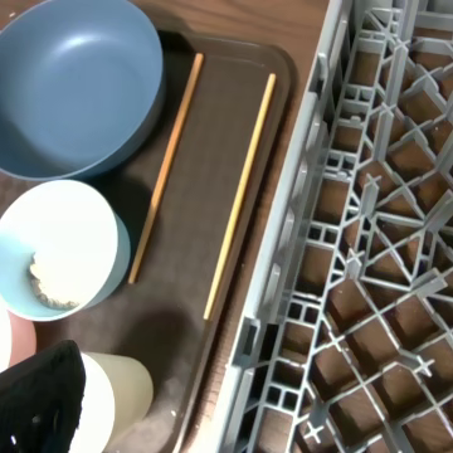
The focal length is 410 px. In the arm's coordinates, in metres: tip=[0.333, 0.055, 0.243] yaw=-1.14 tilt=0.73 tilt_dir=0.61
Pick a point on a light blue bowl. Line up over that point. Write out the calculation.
Light blue bowl: at (59, 219)
Where the gripper would land: (325, 355)
Offset right in the picture ≈ -0.241 m
Offset up in the picture ≈ 0.116 m
Picture right, in the arm's axes = (cos(yaw), sin(yaw)) = (cos(-1.14), sin(-1.14)) = (0.418, -0.909)
Picture up, in the arm's axes = (-sin(yaw), cos(yaw)) = (0.909, 0.418)
Move = offset right * picture right + offset up * picture up = -0.241 * (0.418, -0.909) + 0.116 * (0.909, 0.418) = (0.005, 0.268) m
Goal = tip + move = (0.333, 0.055) + (0.005, 0.268) = (0.338, 0.323) m
Length of the move = sqrt(0.005^2 + 0.268^2) = 0.268 m
Lined up already (within 0.02 m)? 0.268 >= 0.02, so no
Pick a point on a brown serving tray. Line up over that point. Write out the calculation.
Brown serving tray: at (146, 325)
Where the gripper would land: (325, 355)
Offset right in the picture ≈ -0.157 m
Offset up in the picture ≈ 0.023 m
Picture right, in the arm's axes = (cos(yaw), sin(yaw)) = (cos(-1.14), sin(-1.14)) = (0.418, -0.909)
Picture up, in the arm's axes = (-sin(yaw), cos(yaw)) = (0.909, 0.418)
Move = offset right * picture right + offset up * picture up = -0.157 * (0.418, -0.909) + 0.023 * (0.909, 0.418) = (-0.045, 0.152) m
Goal = tip + move = (0.333, 0.055) + (-0.045, 0.152) = (0.288, 0.207) m
Length of the move = sqrt((-0.045)^2 + 0.152^2) = 0.159 m
Lined up already (within 0.02 m)? 0.159 >= 0.02, so no
